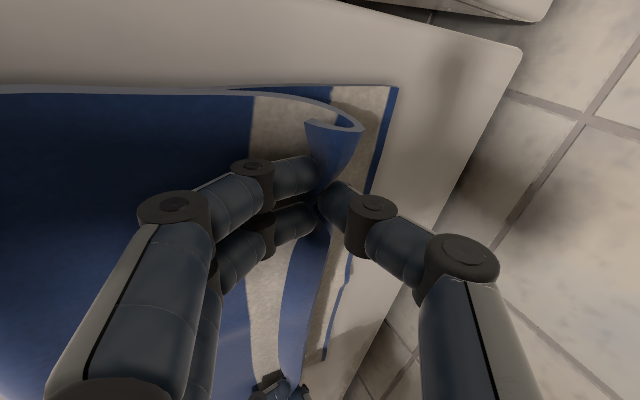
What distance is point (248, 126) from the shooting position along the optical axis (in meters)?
0.11

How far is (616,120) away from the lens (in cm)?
16.9

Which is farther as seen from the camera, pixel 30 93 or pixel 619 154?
pixel 619 154

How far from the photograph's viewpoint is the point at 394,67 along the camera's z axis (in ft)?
0.48

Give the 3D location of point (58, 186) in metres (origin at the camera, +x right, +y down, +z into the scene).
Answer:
(-0.086, -0.004, 0.093)

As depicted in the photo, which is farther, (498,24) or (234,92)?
(498,24)

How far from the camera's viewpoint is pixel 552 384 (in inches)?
8.61

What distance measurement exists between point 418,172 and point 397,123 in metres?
0.06

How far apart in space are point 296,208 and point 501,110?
0.20 meters

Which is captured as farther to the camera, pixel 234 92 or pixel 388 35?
pixel 388 35

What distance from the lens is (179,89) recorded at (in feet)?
0.31

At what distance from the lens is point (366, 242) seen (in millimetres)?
99

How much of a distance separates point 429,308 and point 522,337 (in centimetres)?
23.2

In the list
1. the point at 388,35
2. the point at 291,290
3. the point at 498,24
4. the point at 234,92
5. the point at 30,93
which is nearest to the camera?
the point at 30,93

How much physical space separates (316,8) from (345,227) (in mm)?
87

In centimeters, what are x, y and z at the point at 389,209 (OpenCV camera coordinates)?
(2.6, 0.3, 10.3)

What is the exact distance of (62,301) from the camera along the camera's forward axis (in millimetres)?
113

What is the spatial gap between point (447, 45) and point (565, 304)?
0.20 metres

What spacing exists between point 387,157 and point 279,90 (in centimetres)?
9.3

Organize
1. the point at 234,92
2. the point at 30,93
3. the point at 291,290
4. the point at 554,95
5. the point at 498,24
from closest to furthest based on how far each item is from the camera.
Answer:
the point at 30,93 → the point at 234,92 → the point at 291,290 → the point at 554,95 → the point at 498,24

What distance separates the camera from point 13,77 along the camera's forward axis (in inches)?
3.17

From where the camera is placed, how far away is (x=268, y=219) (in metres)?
0.11

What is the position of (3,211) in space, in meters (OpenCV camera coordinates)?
(-0.098, 0.004, 0.087)
